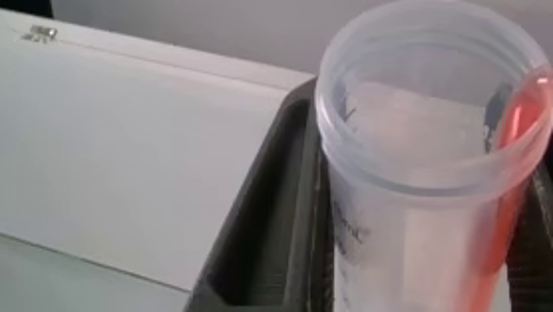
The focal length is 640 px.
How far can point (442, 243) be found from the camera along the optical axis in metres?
0.096

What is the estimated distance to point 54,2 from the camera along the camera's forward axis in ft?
4.134

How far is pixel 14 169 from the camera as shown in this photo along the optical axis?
117.1 centimetres

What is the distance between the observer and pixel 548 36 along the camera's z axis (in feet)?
3.038

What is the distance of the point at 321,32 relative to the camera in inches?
42.14

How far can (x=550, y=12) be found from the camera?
35.92 inches

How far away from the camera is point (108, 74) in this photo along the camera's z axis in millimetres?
962

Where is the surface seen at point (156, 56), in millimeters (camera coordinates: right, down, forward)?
(-168, -143, 936)

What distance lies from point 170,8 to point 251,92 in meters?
0.372

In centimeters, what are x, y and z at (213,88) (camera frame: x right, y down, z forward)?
(-8.3, -9.4, 89.9)

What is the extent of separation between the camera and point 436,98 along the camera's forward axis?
0.361ft

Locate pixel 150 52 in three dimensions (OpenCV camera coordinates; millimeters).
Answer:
(-178, -149, 943)

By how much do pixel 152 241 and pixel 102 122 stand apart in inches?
9.21

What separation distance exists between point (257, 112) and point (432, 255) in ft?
2.618

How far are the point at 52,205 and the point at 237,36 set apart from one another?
0.442 m

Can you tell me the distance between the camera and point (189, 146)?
0.977m
